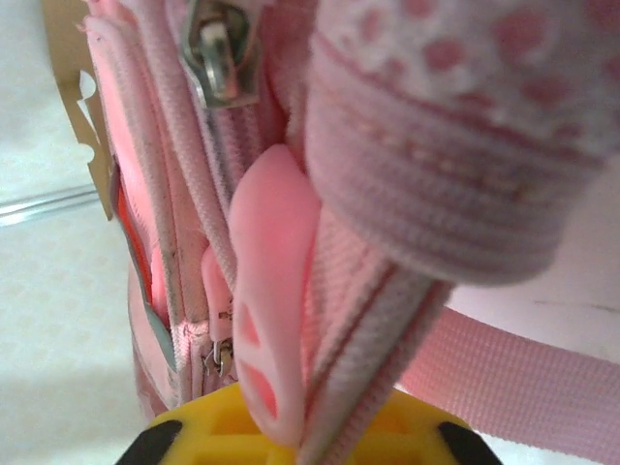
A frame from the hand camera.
Is the distance from the camera to pixel (80,411) smaller than the distance from the camera to pixel (80,240)? (yes/no)
Answer: Yes.
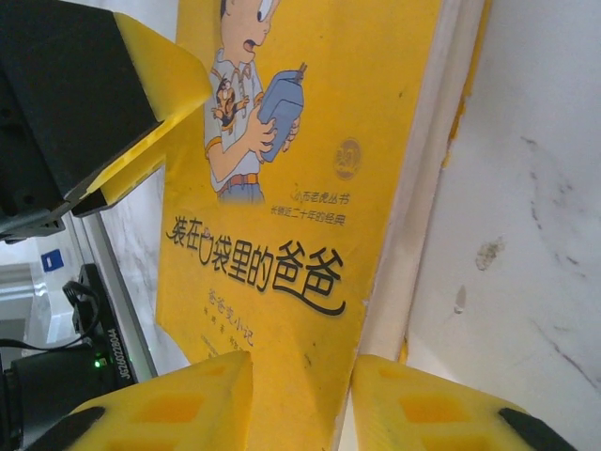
Is the distance from the camera to pixel (335,261) smaller than the distance from the camera to pixel (260,263)? (yes/no)
Answer: Yes.
